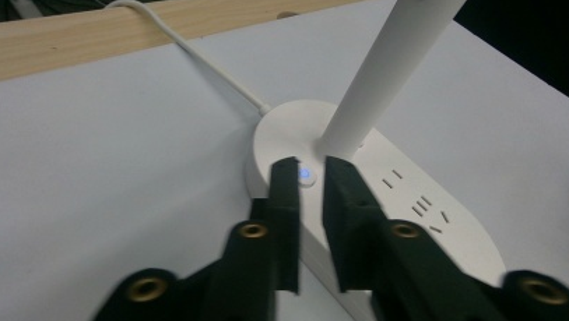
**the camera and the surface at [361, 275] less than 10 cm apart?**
yes

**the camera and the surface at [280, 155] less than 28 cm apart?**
yes

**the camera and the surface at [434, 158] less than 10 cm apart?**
no

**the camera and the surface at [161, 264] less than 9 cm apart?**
no

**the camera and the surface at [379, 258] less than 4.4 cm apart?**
no

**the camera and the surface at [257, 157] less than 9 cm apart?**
no

